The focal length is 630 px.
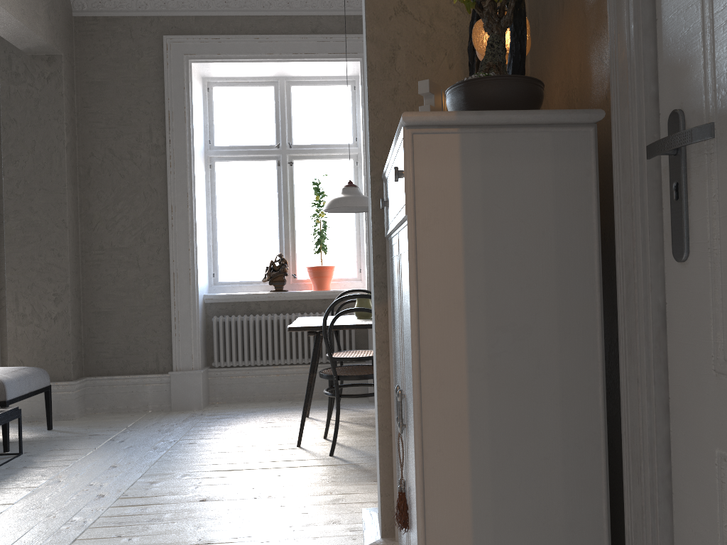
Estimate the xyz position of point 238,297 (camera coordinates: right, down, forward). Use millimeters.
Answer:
(-1255, 208, 5202)

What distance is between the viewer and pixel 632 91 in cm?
103

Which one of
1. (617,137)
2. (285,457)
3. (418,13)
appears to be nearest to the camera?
(617,137)

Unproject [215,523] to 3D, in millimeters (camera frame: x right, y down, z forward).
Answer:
(-731, 1047, 2624)

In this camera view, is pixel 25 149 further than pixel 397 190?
Yes

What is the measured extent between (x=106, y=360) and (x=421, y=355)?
4541 millimetres

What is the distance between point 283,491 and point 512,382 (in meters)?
2.18

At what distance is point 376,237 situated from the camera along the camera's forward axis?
1.73 metres

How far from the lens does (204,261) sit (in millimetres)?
5266

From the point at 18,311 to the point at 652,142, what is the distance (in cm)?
495

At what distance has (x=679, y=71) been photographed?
94 cm

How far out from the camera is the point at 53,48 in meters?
4.66

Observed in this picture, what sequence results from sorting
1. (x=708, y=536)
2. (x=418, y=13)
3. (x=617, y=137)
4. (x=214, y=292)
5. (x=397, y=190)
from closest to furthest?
(x=708, y=536)
(x=617, y=137)
(x=397, y=190)
(x=418, y=13)
(x=214, y=292)

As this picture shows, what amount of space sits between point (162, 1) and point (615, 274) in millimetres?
4866

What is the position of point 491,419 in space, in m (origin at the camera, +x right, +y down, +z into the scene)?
(0.18, 0.26, 1.10)

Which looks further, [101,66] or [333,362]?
[101,66]

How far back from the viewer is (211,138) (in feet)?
17.8

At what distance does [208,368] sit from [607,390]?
14.3 ft

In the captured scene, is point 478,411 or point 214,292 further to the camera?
point 214,292

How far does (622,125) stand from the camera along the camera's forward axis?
107 centimetres

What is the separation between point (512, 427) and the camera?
110cm

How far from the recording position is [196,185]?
5.05 m

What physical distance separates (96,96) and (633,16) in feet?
16.1
